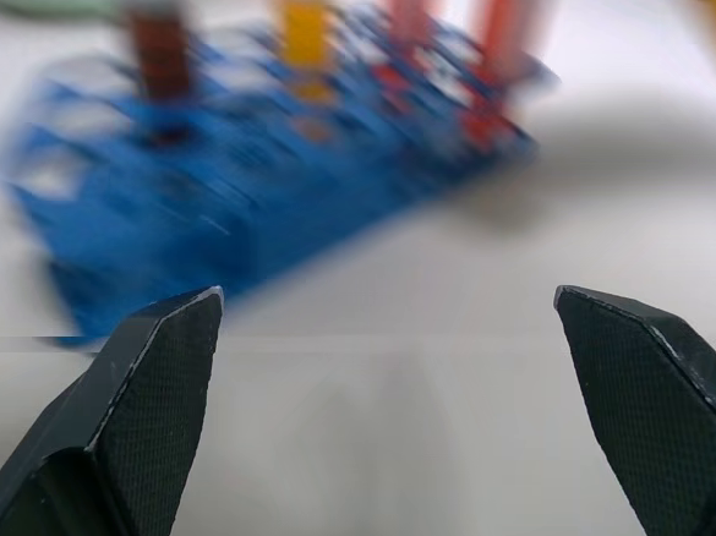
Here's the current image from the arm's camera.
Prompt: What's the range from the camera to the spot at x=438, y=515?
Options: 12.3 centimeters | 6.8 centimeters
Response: 12.3 centimeters

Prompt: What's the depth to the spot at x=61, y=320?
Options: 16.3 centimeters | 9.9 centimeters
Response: 16.3 centimeters

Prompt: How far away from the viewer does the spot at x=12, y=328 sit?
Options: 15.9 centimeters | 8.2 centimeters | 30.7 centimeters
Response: 15.9 centimeters

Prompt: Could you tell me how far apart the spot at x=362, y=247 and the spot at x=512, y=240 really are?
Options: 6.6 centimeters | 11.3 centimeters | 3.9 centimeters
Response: 6.6 centimeters

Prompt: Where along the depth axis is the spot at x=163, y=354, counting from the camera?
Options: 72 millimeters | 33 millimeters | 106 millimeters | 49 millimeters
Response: 72 millimeters

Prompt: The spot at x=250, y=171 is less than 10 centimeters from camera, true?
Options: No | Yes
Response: No

